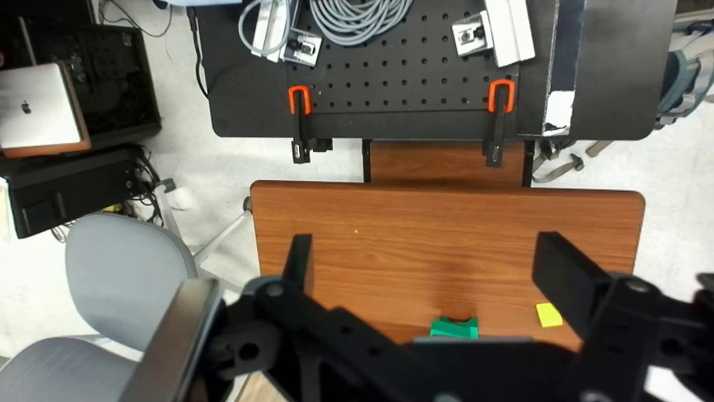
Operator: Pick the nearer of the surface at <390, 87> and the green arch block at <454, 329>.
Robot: surface at <390, 87>
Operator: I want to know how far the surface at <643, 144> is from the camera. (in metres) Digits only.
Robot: 1.17
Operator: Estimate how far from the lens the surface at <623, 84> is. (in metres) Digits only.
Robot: 0.48
